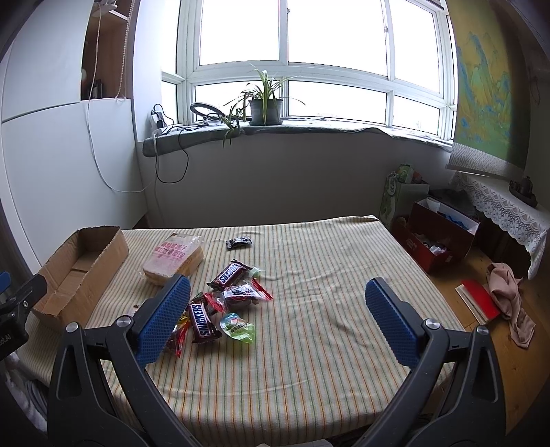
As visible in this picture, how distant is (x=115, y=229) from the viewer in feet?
1.20

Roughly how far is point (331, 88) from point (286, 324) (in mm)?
1633

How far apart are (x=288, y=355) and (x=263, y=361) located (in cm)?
3.2

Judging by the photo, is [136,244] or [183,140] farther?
[183,140]

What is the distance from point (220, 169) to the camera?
0.81 metres

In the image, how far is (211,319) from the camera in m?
0.27

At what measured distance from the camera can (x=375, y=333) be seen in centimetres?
23.5

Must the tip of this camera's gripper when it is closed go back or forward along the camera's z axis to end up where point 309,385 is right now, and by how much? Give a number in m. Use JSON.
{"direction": "forward", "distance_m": 0.053}

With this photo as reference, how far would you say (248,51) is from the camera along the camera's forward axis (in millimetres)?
1188

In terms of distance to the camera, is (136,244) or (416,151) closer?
(136,244)

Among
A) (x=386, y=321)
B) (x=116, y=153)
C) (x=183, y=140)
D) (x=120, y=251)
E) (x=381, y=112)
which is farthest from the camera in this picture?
(x=381, y=112)

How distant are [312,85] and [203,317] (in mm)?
1620

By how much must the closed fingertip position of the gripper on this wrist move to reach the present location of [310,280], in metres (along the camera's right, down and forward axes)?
(0.056, 0.069, 0.210)

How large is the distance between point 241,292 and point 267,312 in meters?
0.05

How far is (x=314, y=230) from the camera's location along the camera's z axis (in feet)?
1.55

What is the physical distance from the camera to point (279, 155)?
2.647ft

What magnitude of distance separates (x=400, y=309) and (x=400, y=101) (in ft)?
6.49

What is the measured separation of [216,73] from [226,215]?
110.3 cm

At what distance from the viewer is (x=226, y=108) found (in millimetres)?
1342

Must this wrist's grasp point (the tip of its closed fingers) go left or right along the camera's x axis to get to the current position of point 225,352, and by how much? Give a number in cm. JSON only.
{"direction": "left", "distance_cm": 6.4}

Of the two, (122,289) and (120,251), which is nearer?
(122,289)

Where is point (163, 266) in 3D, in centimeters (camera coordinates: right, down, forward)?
(-18.9, 8.3, 31.2)

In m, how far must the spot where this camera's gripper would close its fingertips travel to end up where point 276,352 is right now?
0.16

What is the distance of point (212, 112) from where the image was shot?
1.28 metres

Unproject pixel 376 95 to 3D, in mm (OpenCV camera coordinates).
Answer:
(827, -1005, 1399)

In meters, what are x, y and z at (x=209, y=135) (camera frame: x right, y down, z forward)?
(-0.258, -0.314, 0.751)

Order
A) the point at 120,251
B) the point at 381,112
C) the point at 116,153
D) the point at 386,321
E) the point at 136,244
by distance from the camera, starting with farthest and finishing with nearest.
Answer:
the point at 381,112 > the point at 116,153 > the point at 136,244 > the point at 120,251 > the point at 386,321
